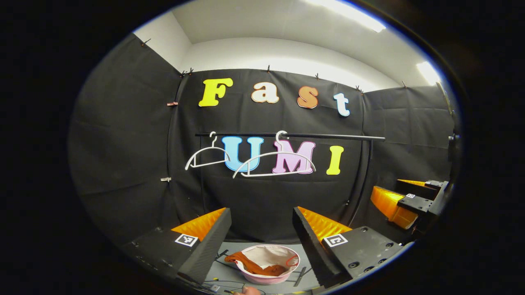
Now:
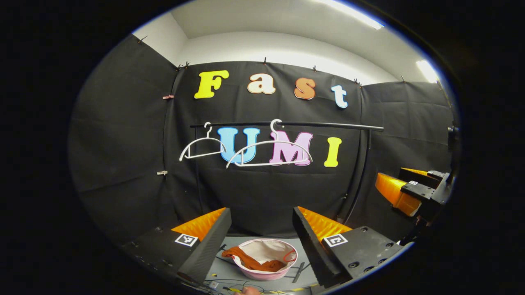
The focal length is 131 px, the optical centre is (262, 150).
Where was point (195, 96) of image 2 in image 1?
[199, 103]
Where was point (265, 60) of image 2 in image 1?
[268, 67]
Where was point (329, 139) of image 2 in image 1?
[331, 148]
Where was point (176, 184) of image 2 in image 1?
[180, 191]
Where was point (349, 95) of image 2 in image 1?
[351, 103]
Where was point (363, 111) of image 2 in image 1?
[364, 118]
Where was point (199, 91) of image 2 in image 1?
[203, 99]
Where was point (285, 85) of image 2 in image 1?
[288, 94]
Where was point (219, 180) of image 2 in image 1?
[222, 187]
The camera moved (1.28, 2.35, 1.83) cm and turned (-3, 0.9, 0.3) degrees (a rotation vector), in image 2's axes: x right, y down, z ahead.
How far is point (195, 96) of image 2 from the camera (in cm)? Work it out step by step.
Match in image 1: (199, 103)
Lens distortion: too large to triangulate
Estimated depth ≈ 96.2 cm
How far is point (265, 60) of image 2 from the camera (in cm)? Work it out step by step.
Match in image 1: (268, 67)
Lens distortion: too large to triangulate
Estimated depth ≈ 101.7 cm
